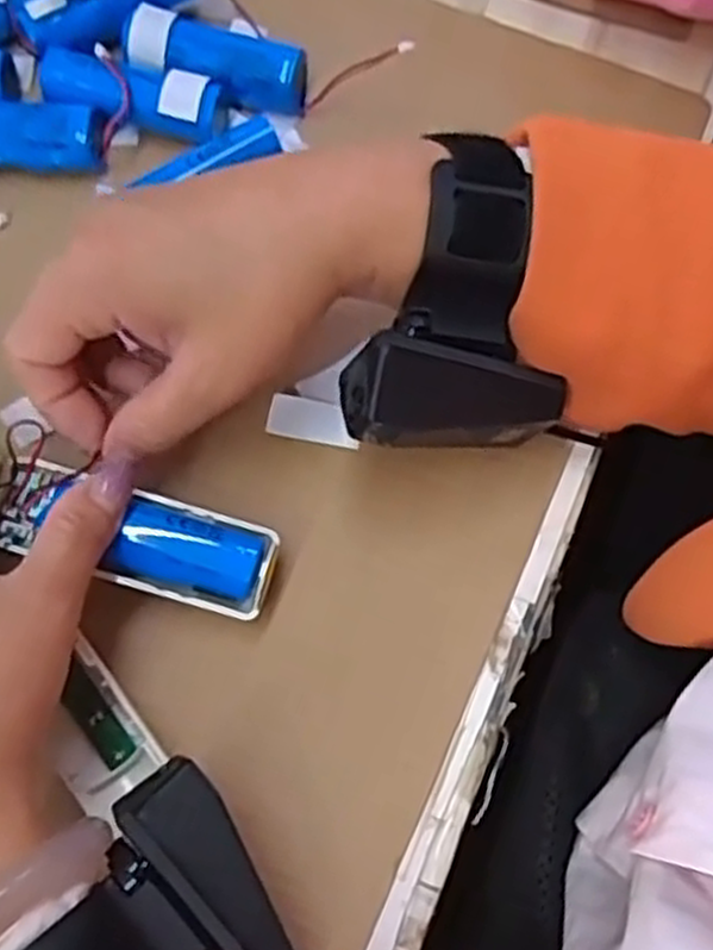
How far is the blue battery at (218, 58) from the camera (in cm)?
36.9
